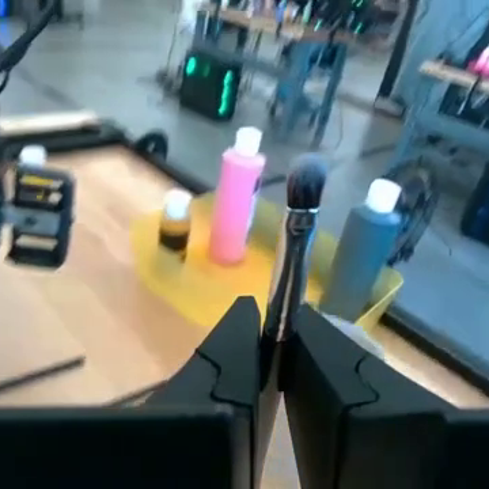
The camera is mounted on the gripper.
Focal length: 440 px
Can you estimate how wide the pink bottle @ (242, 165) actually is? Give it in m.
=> 0.046m
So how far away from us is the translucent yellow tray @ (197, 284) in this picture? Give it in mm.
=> 427mm
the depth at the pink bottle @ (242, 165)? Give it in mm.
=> 490mm
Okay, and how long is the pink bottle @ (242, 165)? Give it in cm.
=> 17.0cm
